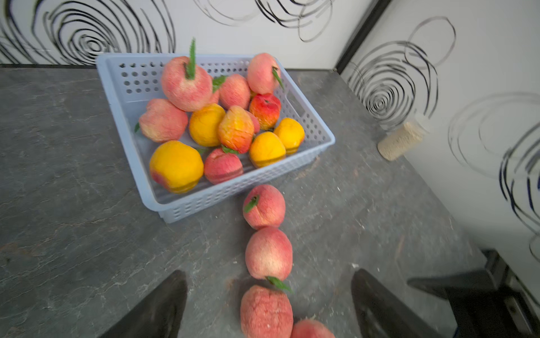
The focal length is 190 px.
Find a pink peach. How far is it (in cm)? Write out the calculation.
Location: (265, 304)
Edge pixels: (240, 311), (292, 311)
Span in the image = 292 − 240 = 52 px
Physical span ≈ 6.6 cm
Distance from the camera = focal length × physical span / span in the image = 190 × 6.6 / 52 = 24.1 cm
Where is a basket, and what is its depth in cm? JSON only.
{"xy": [130, 73], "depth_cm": 31.5}
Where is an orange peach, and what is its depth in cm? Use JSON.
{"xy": [164, 121], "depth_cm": 29.0}
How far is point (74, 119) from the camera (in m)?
0.304
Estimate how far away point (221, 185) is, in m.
0.247
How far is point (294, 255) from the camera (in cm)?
32.5
